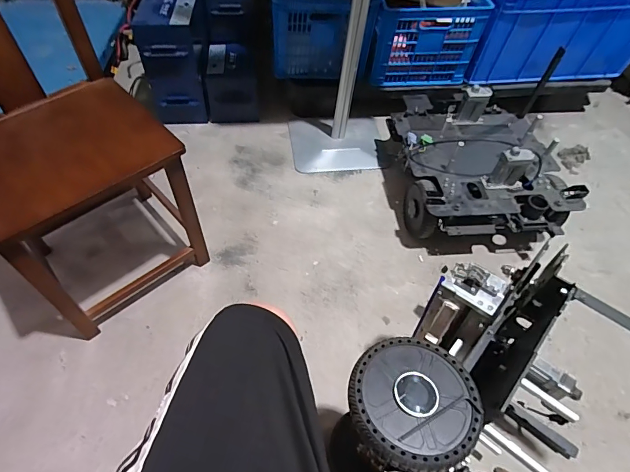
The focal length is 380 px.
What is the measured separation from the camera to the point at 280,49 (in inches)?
51.93

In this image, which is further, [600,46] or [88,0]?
[88,0]

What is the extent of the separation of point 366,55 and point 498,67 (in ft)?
1.505

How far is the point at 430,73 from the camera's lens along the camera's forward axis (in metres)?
1.374

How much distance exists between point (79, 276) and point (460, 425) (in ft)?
3.280

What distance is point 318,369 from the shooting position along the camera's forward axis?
937mm

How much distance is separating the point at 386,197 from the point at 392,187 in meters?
0.049

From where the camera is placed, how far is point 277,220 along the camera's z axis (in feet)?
3.900

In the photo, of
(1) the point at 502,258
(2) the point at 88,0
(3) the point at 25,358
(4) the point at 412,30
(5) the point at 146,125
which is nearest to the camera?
(5) the point at 146,125

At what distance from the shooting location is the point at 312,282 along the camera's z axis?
1.068 m

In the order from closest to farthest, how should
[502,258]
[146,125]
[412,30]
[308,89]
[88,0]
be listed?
[146,125] → [502,258] → [412,30] → [308,89] → [88,0]

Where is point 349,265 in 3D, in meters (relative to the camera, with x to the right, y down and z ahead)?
(0.095, 0.086, 1.113)

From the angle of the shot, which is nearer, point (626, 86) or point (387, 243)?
point (387, 243)

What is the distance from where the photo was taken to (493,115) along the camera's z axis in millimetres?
1292

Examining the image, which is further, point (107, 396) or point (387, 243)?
point (387, 243)

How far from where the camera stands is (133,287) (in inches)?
37.71

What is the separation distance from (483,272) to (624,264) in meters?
0.758

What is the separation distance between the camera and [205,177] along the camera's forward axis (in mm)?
1271

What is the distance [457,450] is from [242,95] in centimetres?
129.2

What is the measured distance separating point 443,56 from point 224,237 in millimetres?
945

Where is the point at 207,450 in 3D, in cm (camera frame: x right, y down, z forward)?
(-11.0, 21.9, 38.0)

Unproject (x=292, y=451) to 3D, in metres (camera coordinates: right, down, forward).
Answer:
(-0.025, 0.222, 0.393)

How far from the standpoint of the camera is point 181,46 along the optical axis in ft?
3.979
